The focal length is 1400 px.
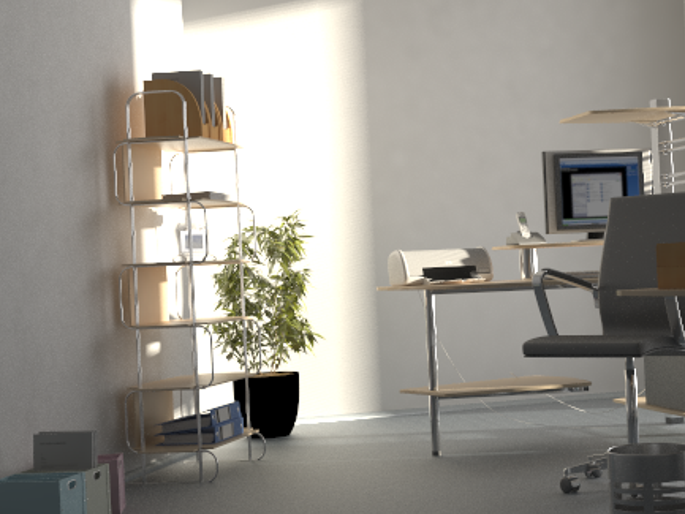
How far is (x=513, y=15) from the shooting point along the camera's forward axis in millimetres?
7932

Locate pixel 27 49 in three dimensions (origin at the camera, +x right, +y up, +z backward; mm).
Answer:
(-1131, 753, -5281)

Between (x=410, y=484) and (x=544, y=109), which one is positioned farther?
(x=544, y=109)

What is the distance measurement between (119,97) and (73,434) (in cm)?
170

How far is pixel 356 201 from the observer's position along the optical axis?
7.73 meters

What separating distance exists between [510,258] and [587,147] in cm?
80

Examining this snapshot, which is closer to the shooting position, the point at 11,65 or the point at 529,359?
the point at 11,65

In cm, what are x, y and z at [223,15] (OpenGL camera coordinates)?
(-62, 129, -760)

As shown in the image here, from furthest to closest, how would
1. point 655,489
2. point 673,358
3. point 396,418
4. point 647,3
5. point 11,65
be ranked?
point 647,3, point 396,418, point 673,358, point 11,65, point 655,489

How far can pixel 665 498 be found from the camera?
330 centimetres

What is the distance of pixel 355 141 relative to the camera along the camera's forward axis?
7.74 m

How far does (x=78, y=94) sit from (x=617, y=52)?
3591 mm

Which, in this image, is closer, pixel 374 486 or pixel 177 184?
pixel 374 486

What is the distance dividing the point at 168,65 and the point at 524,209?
2348 mm

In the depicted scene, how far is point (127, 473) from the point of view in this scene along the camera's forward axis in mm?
5898

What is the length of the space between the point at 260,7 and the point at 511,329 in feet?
7.39

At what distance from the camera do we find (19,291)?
202 inches

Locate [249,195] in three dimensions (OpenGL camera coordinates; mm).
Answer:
(-490, 330, -7614)

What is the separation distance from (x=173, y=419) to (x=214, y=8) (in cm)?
253

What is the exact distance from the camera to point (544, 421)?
23.1 ft

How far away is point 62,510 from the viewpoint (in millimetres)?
4615

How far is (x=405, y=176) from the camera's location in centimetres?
779

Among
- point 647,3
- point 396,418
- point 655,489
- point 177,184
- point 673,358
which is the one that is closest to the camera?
point 655,489
